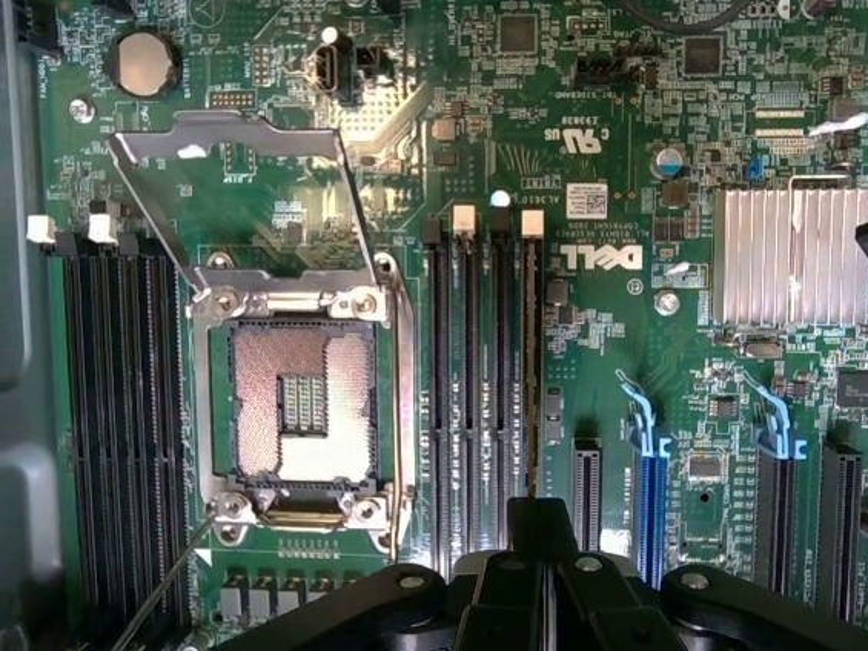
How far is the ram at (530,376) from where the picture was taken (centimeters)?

19.7 cm

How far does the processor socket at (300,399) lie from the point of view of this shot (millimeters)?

207 mm

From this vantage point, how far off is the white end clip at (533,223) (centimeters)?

17.9 cm

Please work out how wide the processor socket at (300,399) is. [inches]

1.9 in

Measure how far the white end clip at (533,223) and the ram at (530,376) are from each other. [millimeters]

51 mm

